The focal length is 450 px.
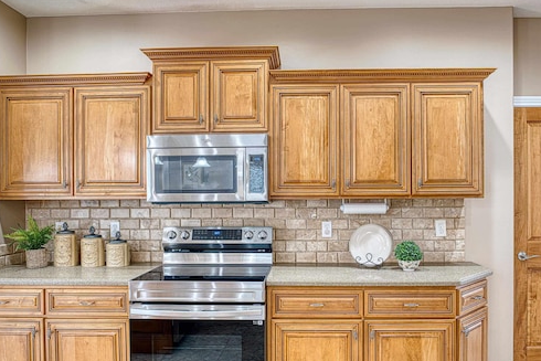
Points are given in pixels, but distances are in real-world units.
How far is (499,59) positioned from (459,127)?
0.73 metres

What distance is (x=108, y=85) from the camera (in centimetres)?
305

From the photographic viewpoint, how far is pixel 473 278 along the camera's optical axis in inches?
103

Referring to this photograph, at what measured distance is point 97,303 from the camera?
267 centimetres

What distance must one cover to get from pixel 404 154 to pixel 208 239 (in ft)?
4.78

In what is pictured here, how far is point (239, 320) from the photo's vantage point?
256 centimetres

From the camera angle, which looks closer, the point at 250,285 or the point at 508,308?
the point at 250,285

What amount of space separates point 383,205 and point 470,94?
35.6 inches

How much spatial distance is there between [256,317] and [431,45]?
2.24 metres

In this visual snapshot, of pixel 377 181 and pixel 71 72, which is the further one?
pixel 71 72

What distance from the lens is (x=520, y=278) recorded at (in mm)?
3278

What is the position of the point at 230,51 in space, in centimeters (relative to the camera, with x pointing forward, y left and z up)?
(290, 26, 83)

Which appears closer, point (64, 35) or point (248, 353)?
point (248, 353)

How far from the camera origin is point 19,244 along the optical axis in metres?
3.08

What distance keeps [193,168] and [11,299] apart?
1.33 metres

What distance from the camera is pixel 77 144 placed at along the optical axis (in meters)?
3.07

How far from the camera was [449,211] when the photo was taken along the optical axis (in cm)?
315

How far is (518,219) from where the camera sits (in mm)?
3283

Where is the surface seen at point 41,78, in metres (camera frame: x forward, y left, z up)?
(3.07, 1.53, 0.67)

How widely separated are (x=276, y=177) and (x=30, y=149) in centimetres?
168

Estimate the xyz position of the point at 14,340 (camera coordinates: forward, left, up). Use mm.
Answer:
(2689, 1521, -956)
